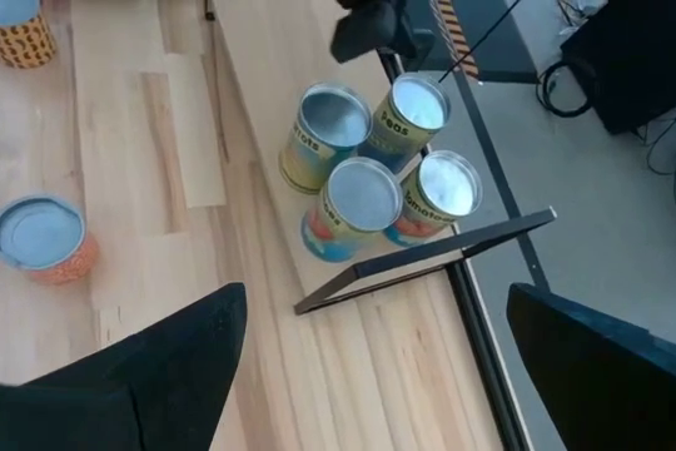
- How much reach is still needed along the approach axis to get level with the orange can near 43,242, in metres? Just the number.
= 0.210
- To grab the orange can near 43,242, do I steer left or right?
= left
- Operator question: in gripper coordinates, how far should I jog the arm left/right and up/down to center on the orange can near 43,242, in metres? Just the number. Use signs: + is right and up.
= -0.260, -0.072
